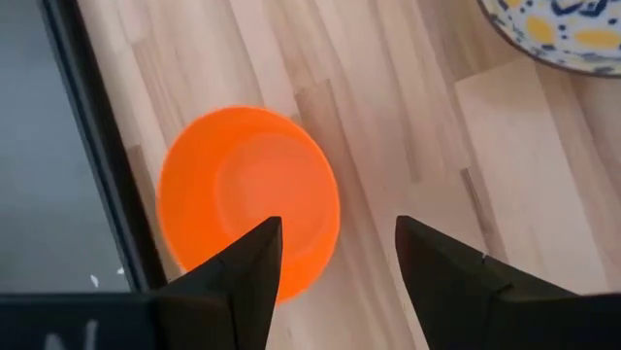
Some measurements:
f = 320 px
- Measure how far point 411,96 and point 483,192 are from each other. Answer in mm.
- 71 mm
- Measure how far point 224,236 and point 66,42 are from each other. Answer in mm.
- 205 mm
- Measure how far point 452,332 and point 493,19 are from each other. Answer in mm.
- 126 mm
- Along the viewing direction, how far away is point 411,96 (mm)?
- 191 mm
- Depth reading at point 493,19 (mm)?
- 131 mm
